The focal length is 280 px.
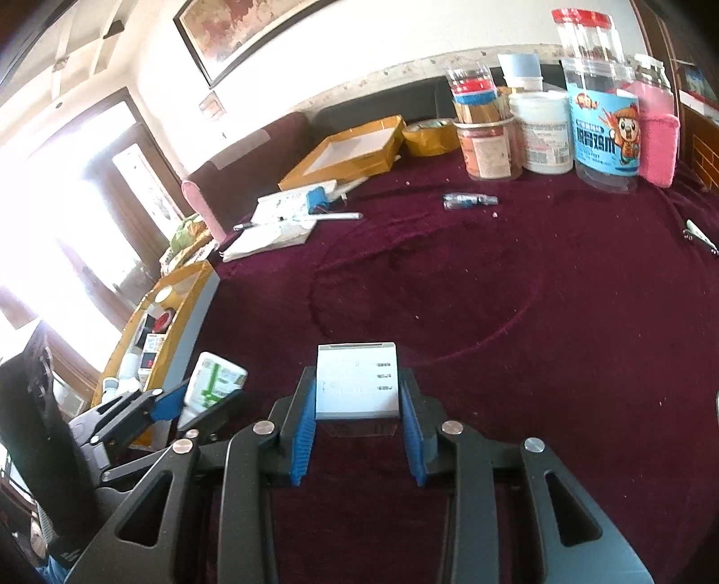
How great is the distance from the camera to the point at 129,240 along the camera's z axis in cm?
221.0

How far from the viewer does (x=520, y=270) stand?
19.9cm

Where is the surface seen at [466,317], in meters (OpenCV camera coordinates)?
(0.079, 0.011, 0.192)

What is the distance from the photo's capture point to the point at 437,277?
231mm

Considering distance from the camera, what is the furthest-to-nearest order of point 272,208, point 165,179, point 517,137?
1. point 165,179
2. point 272,208
3. point 517,137

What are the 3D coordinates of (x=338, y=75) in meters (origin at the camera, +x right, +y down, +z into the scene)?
(-0.131, -1.442, 1.313)

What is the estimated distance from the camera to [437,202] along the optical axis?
31.5 centimetres

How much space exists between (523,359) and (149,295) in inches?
22.09

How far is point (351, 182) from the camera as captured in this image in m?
0.459

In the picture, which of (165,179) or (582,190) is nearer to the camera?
(582,190)

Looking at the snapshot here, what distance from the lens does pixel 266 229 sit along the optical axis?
0.452 m

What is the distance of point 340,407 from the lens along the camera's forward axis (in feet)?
0.330

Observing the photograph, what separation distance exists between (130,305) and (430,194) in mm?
3272

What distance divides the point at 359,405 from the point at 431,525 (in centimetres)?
8.8

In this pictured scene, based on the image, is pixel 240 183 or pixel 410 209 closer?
pixel 410 209

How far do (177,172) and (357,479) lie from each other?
145.89 inches

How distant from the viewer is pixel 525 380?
5.62 inches

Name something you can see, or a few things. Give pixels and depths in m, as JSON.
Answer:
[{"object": "bottle", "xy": [213, 381], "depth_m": 0.146}, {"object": "small white box", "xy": [357, 381], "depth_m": 0.106}]
